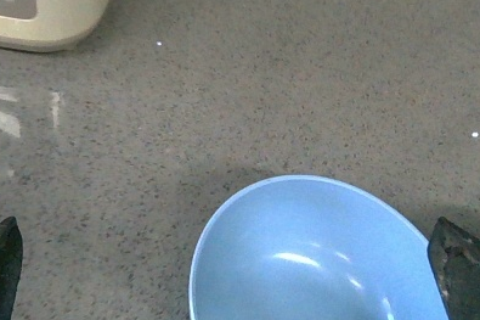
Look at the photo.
- Report the distance the blue bowl at (317, 315) lies ahead of the fingertips along the gripper's heading. A rough figure will do.
- Something like 101 millimetres.
- sideways and vertical correction to aim the gripper at the blue bowl at (317, 315)? A rough figure will do.
- Needs 69 millimetres to the right and 148 millimetres down to point at the blue bowl at (317, 315).
